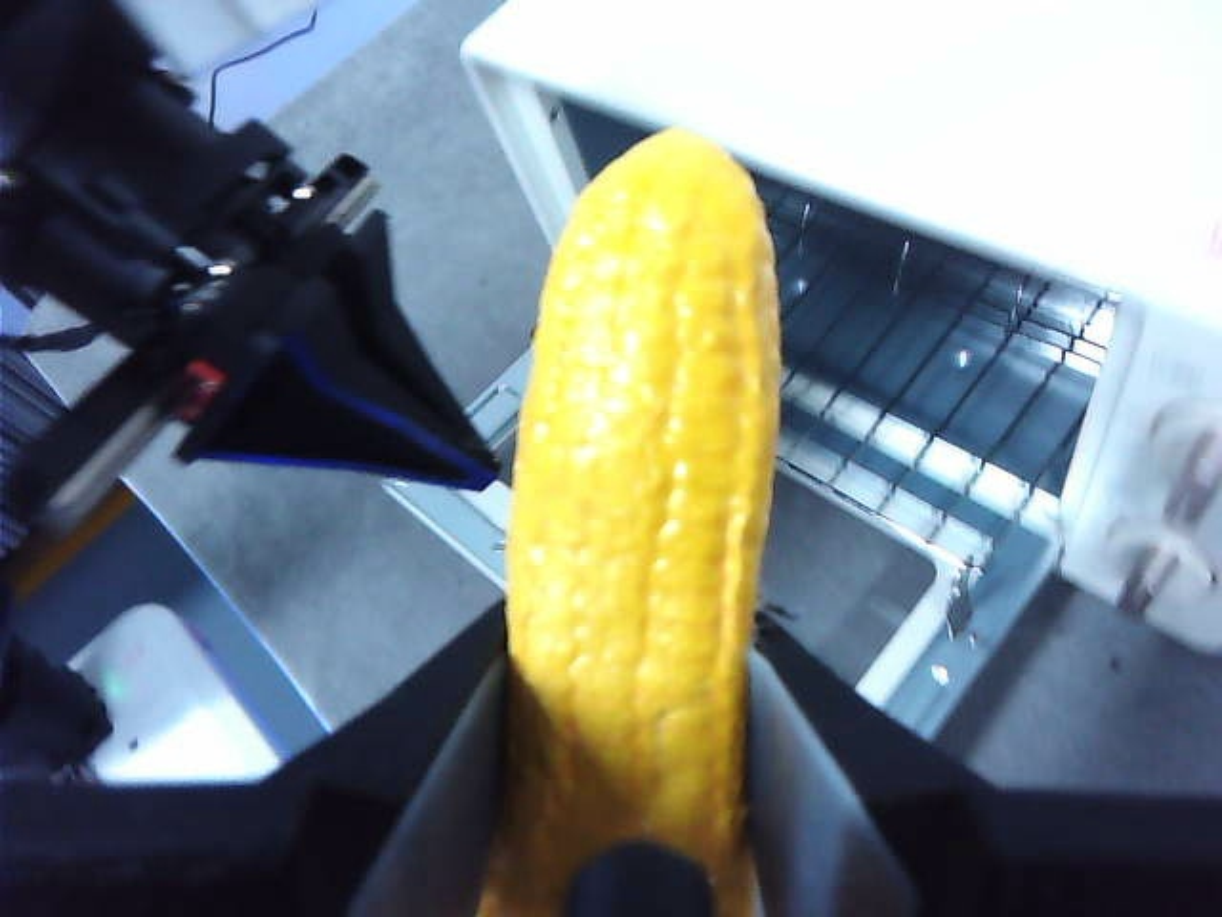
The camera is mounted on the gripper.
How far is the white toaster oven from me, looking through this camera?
roughly 0.253 m

